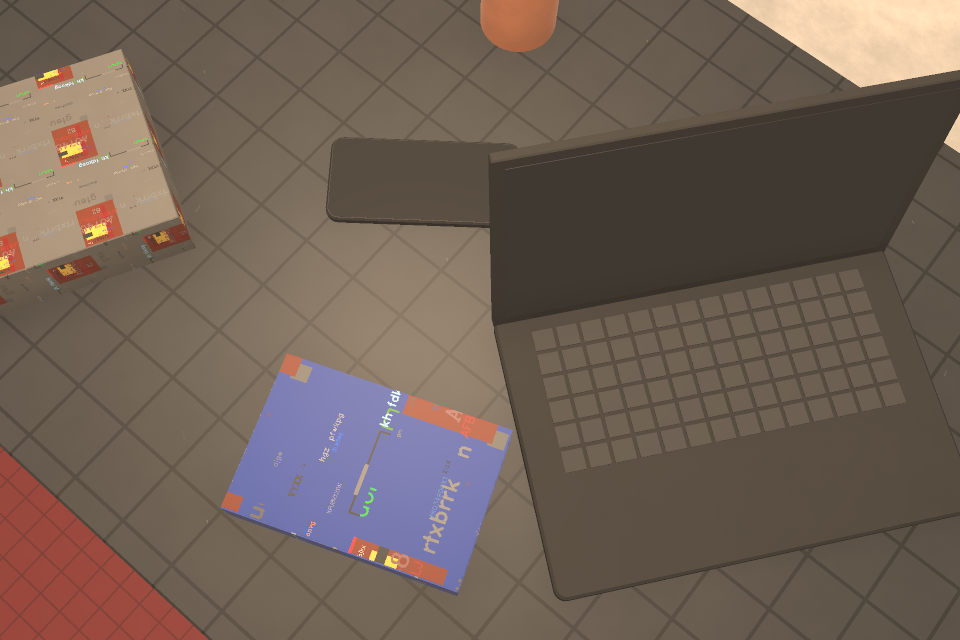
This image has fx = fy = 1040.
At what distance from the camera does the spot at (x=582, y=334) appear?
Roughly 793 millimeters from the viewpoint.
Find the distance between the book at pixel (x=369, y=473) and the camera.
737 millimeters from the camera.
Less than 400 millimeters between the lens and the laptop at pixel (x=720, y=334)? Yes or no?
no
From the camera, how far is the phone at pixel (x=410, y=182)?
Close to 839 millimeters.
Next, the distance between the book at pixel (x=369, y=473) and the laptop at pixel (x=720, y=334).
Straight line: 286 millimeters.
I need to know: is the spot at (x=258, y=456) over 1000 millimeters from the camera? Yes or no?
no
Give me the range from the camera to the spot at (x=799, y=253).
Roughly 797 millimeters from the viewpoint.
